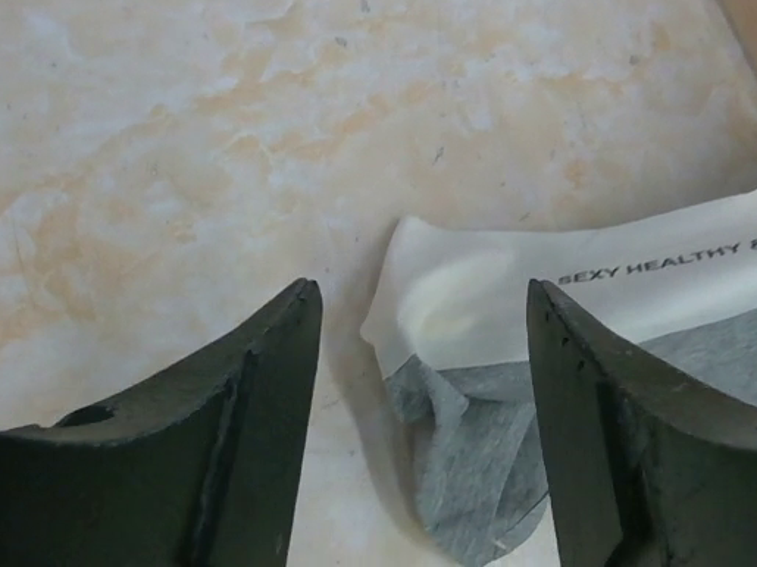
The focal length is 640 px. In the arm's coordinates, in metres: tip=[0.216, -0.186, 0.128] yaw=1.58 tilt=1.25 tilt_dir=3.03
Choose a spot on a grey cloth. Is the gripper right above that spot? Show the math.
Grey cloth: pixel (756, 353)
Going straight down, the gripper lands at: (325, 358)
Gap right in the image ≈ 0.190 m
Gap up in the image ≈ 0.008 m
Image right, in the arm's axes = (cos(yaw), sin(yaw)) = (cos(1.58), sin(1.58)) = (-0.009, 1.000)
Image up, in the arm's axes = (-sin(yaw), cos(yaw)) = (-1.000, -0.009)
Move = gap right × image right + gap up × image up = 0.190 × (-0.009, 1.000) + 0.008 × (-1.000, -0.009) = (-0.010, 0.190) m
New position = tip + move = (0.216, -0.186) + (-0.010, 0.190) = (0.206, 0.004) m
Length of the move = √((-0.010)² + 0.190²) = 0.190 m
Lined up (within 0.02 m)? 0.190 ≥ 0.02, so no
